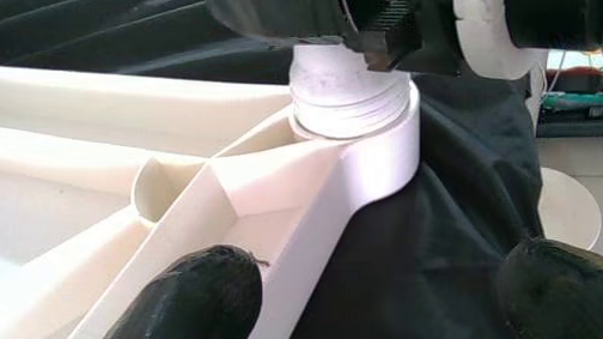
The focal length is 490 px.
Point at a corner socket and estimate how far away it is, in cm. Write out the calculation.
Pixel: (355, 134)
Edges: (290, 92), (409, 92)
Apparent span = 409 - 290 = 119 px
Physical span ~ 4.9 cm
Depth = focal length * physical span / apparent span = 490 * 4.9 / 119 = 20.2 cm
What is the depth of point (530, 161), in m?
0.215
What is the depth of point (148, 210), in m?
0.195
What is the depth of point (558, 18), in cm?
10.9
